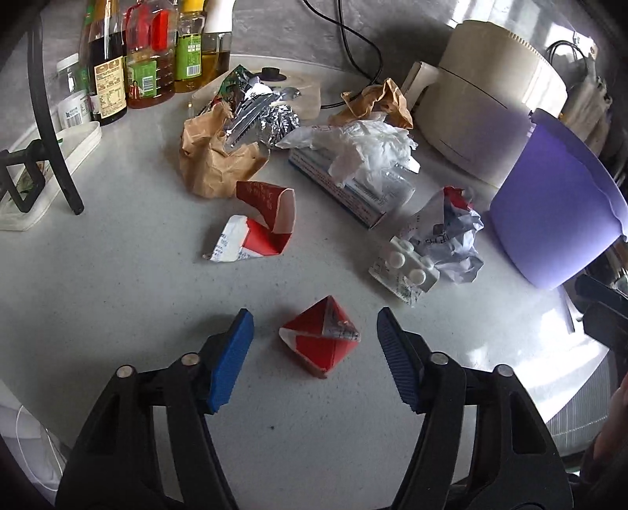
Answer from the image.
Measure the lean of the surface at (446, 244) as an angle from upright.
About 41°
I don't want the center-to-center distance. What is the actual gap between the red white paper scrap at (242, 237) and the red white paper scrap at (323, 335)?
About 4.4 centimeters
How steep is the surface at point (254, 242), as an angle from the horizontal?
About 39°
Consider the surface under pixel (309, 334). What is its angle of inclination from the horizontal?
About 20°
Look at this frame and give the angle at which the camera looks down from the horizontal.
About 53°
